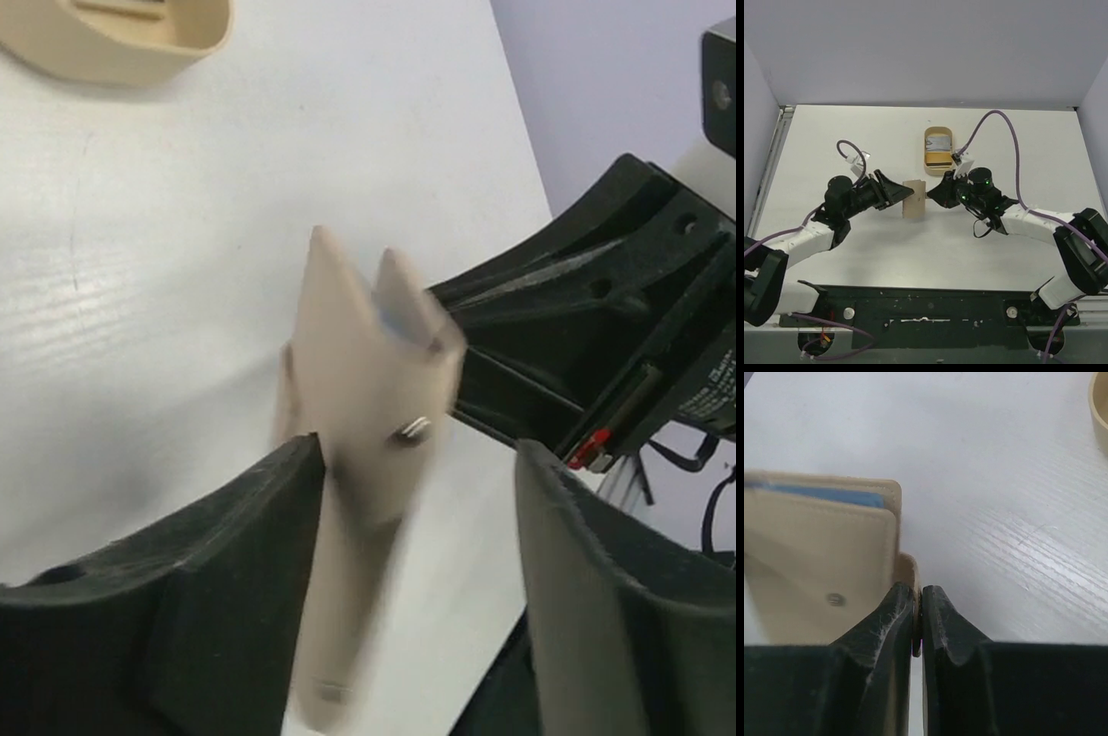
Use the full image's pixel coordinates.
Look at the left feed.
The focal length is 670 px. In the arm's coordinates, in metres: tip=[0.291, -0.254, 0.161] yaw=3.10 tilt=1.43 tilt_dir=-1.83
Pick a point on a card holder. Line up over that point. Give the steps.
Card holder: pixel (365, 384)
Spot straight below the gripper: (52, 521)
Error right in the image: about -0.020 m (as if seen from straight overhead; perspective puts the point's pixel right of the landing spot)
Error up in the image: about 0.009 m
Image right, in the arm's axes = (cos(yaw), sin(yaw)) = (cos(3.10), sin(3.10)) = (-0.999, 0.042)
Image up, in the arm's axes = (-sin(yaw), cos(yaw)) = (-0.042, -0.999)
Move = error right * image right + error up * image up = -0.020 * (-0.999, 0.042) + 0.009 * (-0.042, -0.999) = (0.020, -0.010) m
New position = tip + move = (0.291, -0.254) + (0.020, -0.010) = (0.311, -0.264) m
Distance to move = sqrt(0.020^2 + (-0.010)^2) = 0.022 m
Lined up before the move (within 0.02 m)? 0.022 >= 0.02, so no
